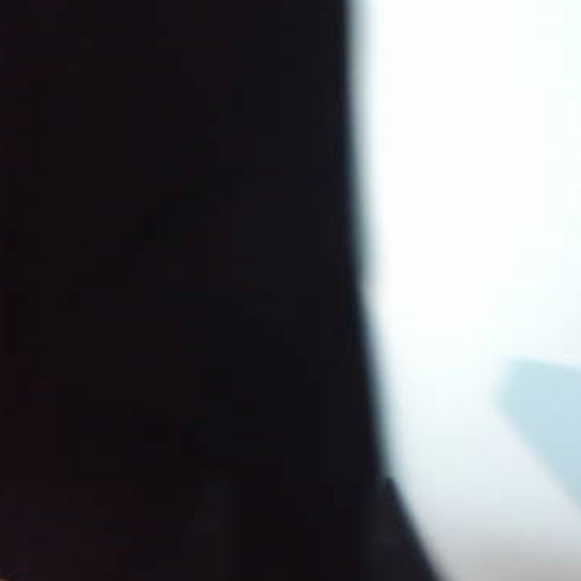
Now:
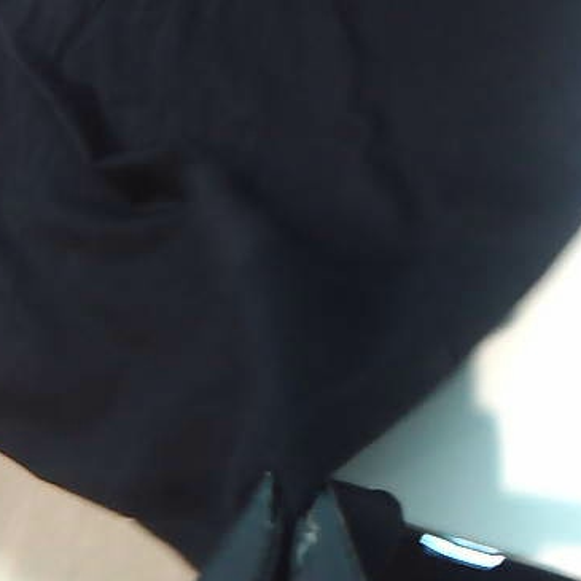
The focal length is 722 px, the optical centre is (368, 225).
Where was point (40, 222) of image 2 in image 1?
out of view
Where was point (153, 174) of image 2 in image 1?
out of view
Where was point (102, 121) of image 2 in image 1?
out of view
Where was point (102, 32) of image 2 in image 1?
out of view
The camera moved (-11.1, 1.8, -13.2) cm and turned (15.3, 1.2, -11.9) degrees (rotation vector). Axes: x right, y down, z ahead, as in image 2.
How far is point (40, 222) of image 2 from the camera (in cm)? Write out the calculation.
Same point in image 1: out of view, so can't triangulate
Depth: about 42.4 cm
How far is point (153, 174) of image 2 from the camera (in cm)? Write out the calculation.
Same point in image 1: out of view, so can't triangulate
Depth: about 39.7 cm
